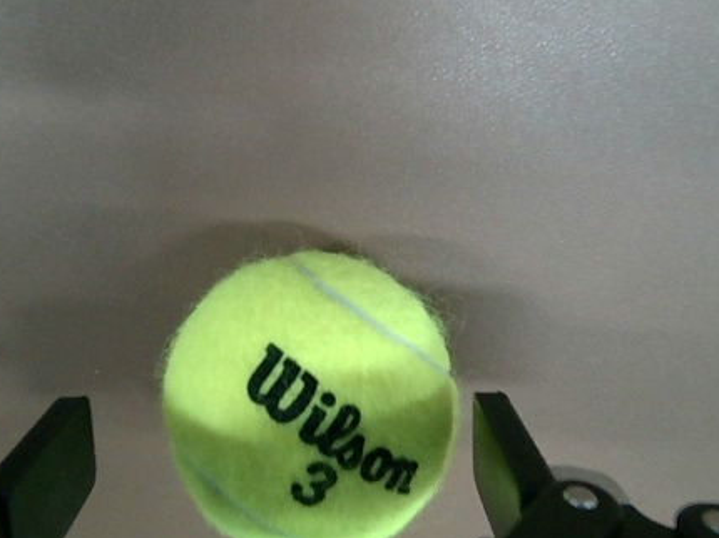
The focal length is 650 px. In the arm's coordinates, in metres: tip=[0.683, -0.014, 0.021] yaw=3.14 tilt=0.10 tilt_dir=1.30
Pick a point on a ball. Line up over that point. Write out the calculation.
Ball: at (310, 390)
Spot straight below the gripper: (284, 411)
Error right in the image ~ 0.009 m
Error up in the image ~ 0.025 m
Image right, in the arm's axes = (cos(yaw), sin(yaw)) = (cos(3.14), sin(3.14)) = (-1.000, 0.002)
Image up, in the arm's axes = (-sin(yaw), cos(yaw)) = (-0.002, -1.000)
Move = error right * image right + error up * image up = 0.009 * (-1.000, 0.002) + 0.025 * (-0.002, -1.000) = (-0.009, -0.025) m
Goal = tip + move = (0.683, -0.014) + (-0.009, -0.025) = (0.674, -0.039) m
Distance to move = sqrt((-0.009)**2 + (-0.025)**2) = 0.027 m
Lined up to begin with (within 0.02 m)? 0.027 >= 0.02, so no
